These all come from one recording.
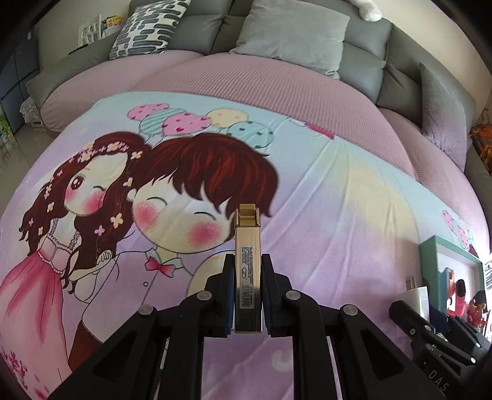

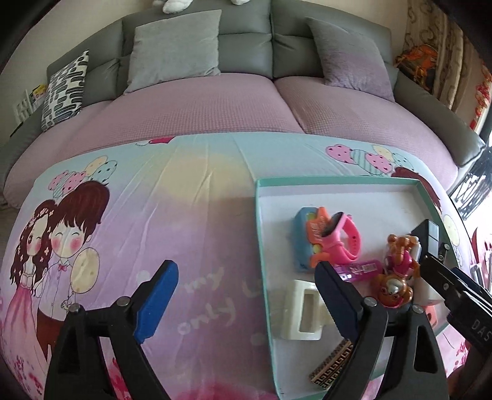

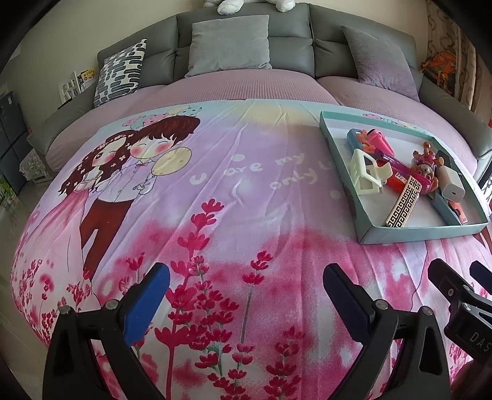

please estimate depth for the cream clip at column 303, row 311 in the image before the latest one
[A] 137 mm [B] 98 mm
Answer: A
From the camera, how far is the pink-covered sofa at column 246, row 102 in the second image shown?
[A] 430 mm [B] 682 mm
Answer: A
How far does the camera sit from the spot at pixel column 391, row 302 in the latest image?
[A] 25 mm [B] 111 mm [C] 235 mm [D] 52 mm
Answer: B
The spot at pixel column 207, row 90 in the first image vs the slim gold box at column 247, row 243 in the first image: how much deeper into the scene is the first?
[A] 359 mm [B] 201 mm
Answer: B
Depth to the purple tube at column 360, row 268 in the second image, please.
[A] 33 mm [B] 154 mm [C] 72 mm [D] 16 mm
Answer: B
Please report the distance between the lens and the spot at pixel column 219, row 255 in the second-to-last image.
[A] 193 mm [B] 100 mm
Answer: A
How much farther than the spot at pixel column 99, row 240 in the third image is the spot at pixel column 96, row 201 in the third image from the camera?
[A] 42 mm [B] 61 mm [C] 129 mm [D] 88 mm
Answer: A
